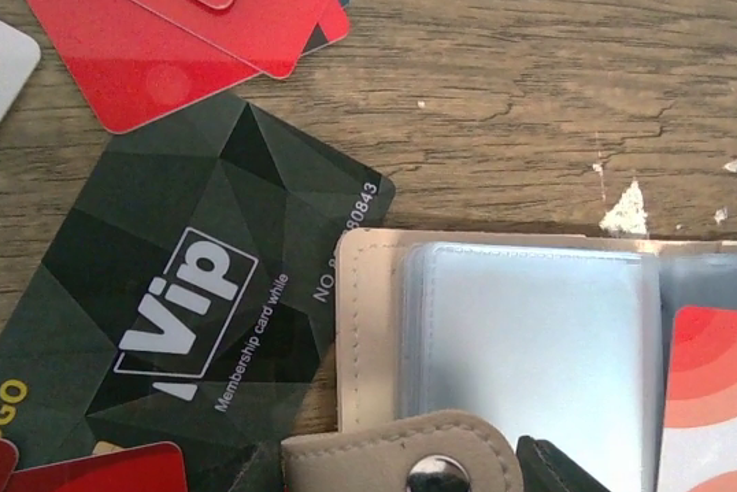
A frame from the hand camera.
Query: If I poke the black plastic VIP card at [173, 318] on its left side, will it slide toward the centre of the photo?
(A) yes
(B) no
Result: A
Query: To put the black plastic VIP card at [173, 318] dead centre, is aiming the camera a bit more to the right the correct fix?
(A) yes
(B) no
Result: B
